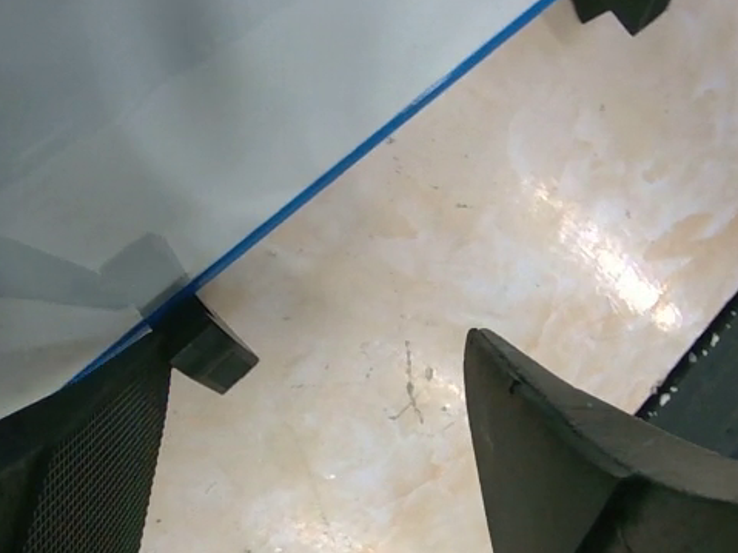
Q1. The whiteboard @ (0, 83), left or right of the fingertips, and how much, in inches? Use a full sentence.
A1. The sideways correction needed to align the end effector with the whiteboard @ (0, 83) is 3 in left.

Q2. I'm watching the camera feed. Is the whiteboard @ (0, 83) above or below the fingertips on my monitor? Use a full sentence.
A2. The whiteboard @ (0, 83) appears above the fingertips in the picture.

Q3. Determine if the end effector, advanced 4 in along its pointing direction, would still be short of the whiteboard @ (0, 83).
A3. Nope.

